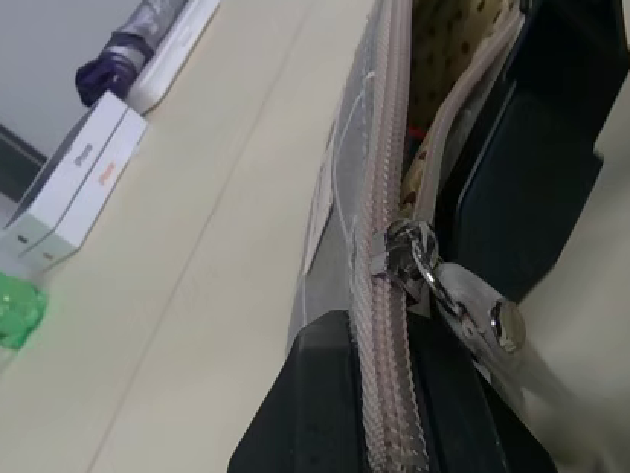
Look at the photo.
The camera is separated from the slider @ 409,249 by 7.9 centimeters.
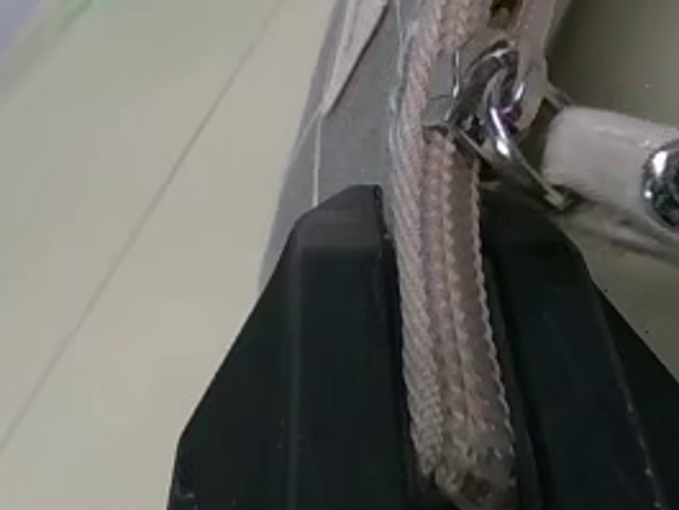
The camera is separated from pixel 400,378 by 6.8 centimeters.
